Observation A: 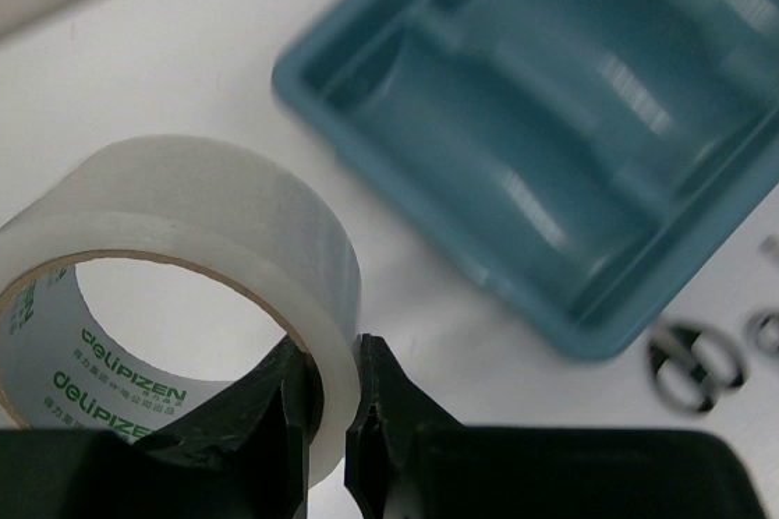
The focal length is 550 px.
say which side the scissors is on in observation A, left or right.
Right
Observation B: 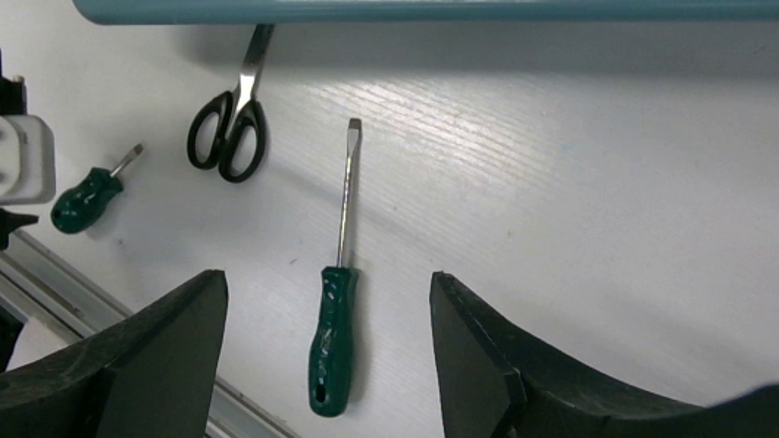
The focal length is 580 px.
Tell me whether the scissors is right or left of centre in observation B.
Left
